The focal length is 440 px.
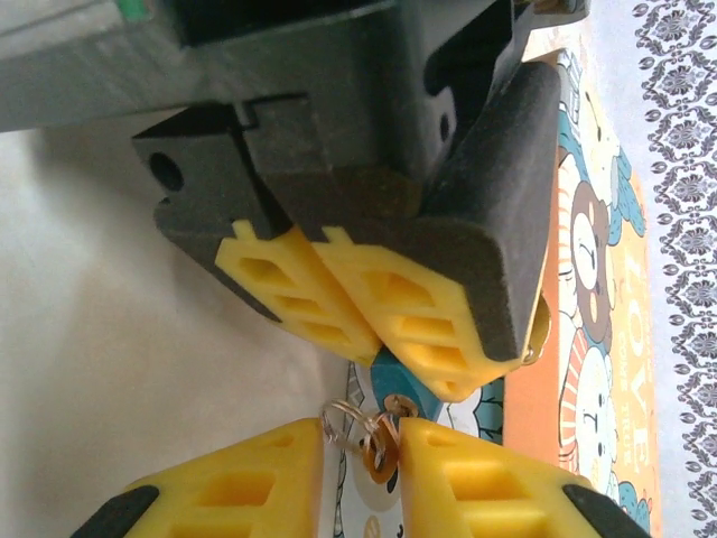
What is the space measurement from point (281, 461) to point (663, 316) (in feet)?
1.922

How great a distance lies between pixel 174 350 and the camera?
0.109 meters

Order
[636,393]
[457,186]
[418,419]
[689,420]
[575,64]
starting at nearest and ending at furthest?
[457,186] < [418,419] < [575,64] < [636,393] < [689,420]

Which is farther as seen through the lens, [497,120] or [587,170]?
[587,170]

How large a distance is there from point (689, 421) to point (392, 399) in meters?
0.590

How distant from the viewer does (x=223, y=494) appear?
0.233 ft

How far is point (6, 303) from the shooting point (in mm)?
85

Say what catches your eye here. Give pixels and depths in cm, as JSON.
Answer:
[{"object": "key", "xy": [378, 457], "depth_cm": 9.5}]

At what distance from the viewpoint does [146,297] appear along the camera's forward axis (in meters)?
0.105

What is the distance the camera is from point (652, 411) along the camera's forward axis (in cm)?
18.8

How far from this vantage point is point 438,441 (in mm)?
80

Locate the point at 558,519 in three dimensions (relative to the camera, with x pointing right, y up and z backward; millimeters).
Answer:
(26, -32, -57)

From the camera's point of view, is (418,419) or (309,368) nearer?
(418,419)

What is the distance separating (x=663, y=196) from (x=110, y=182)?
580 mm

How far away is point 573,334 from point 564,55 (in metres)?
0.081

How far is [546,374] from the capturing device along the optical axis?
0.109 metres

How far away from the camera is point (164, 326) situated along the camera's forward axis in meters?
0.107

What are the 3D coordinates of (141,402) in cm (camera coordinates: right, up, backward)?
(-5.1, -3.0, -10.2)
